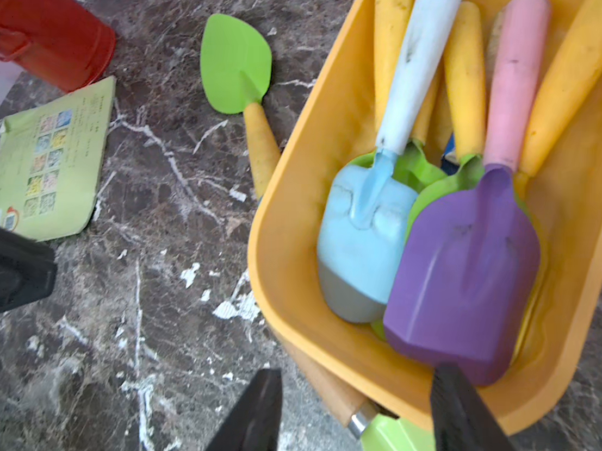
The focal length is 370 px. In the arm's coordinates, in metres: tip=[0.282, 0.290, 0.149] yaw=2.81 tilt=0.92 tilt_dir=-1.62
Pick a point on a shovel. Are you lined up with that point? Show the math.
Shovel: at (370, 201)
Going straight down, the gripper lands at: (420, 370)
Error right in the image ≈ -0.022 m
Error up in the image ≈ 0.085 m
Image right, in the arm's axes = (cos(yaw), sin(yaw)) = (cos(2.81), sin(2.81)) = (-0.946, 0.326)
Image up, in the arm's axes = (-sin(yaw), cos(yaw)) = (-0.326, -0.946)
Move = error right × image right + error up × image up = -0.022 × (-0.946, 0.326) + 0.085 × (-0.326, -0.946) = (-0.007, -0.088) m
Goal = tip + move = (0.282, 0.290) + (-0.007, -0.088) = (0.275, 0.202) m
Distance to move = √((-0.007)² + (-0.088)²) = 0.088 m
Lined up (within 0.02 m)? 0.088 ≥ 0.02, so no
